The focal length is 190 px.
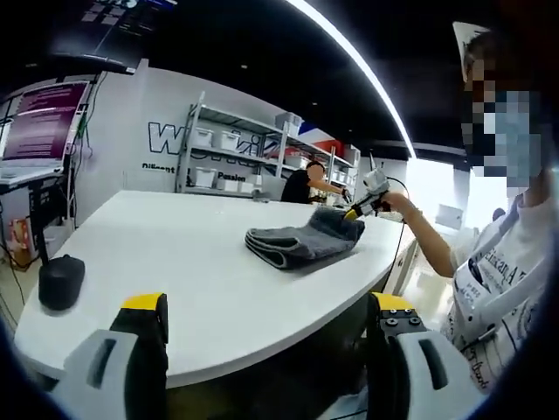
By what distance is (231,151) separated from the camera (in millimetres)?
2339

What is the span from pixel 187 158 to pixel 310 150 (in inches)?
106.34

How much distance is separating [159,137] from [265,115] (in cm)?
207.9

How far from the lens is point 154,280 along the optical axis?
0.195 m

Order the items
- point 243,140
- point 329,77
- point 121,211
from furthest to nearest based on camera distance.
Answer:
point 243,140, point 329,77, point 121,211

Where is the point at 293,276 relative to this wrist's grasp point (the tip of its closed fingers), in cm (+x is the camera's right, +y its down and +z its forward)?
(3.7, 5.9, 17.1)

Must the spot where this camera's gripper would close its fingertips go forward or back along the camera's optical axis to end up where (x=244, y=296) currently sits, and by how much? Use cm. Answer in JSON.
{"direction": "forward", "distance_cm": 9.3}

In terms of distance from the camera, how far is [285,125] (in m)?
2.880

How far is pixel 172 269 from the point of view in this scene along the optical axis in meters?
0.238

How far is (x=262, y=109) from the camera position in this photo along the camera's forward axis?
10.648 ft

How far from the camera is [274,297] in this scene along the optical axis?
0.224m

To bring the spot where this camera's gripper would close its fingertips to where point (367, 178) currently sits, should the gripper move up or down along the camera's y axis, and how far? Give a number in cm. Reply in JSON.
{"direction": "up", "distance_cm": 14.7}

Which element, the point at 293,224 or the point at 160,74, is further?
the point at 160,74

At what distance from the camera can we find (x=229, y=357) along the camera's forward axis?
0.116 meters

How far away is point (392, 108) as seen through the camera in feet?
7.440

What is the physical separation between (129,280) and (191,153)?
2839 millimetres

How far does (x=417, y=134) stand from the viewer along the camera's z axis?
3466mm

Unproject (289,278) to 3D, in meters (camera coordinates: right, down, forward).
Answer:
(0.026, 0.109, 0.284)

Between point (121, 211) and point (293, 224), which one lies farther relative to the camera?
point (293, 224)

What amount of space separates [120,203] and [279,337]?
0.728 metres

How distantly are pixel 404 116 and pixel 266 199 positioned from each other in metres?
4.010

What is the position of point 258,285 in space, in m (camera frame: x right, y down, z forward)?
(-0.022, 0.107, 0.249)

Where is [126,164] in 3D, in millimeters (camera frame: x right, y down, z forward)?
(-2044, -640, 1900)

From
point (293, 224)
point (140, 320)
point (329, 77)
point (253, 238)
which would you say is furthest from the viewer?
point (329, 77)

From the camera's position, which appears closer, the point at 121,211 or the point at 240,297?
the point at 240,297

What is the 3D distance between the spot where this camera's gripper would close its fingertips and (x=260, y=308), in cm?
9.8

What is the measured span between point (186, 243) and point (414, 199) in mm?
6163
